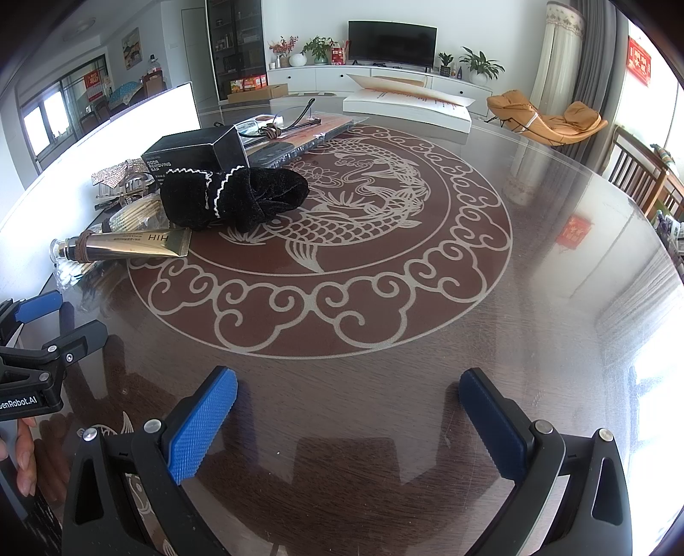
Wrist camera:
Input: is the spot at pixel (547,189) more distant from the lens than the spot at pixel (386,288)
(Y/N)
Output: Y
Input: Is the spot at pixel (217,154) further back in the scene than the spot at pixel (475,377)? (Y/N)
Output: Y
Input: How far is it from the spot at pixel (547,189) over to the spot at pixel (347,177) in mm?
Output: 251 mm
